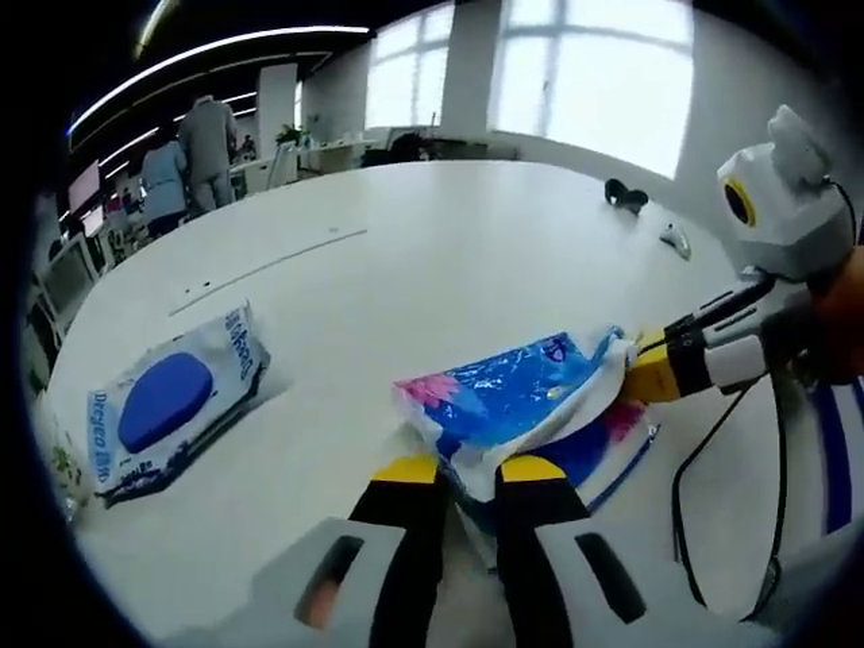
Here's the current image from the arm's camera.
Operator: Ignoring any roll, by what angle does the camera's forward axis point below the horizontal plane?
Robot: 40 deg.
